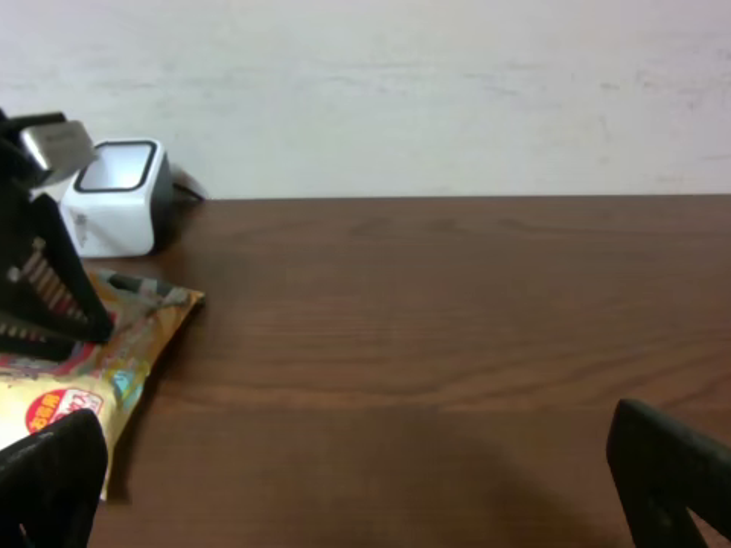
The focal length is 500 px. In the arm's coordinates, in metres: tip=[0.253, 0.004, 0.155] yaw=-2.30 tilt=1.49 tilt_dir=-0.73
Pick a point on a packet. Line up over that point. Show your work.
Packet: at (19, 402)
Where the gripper would land: below the picture
Error right in the picture ≈ -0.196 m
Error up in the picture ≈ 0.144 m
Picture right, in the arm's axes = (cos(yaw), sin(yaw)) = (cos(-2.30), sin(-2.30)) = (-0.666, -0.746)
Picture up, in the arm's axes = (-sin(yaw), cos(yaw)) = (0.746, -0.666)
Move = error right * picture right + error up * picture up = -0.196 * (-0.666, -0.746) + 0.144 * (0.746, -0.666) = (0.238, 0.050) m
Goal = tip + move = (0.253, 0.004) + (0.238, 0.050) = (0.491, 0.054) m
Length of the move = sqrt(0.238^2 + 0.050^2) = 0.243 m
Lined up to begin with (within 0.02 m)? 0.243 >= 0.02, so no
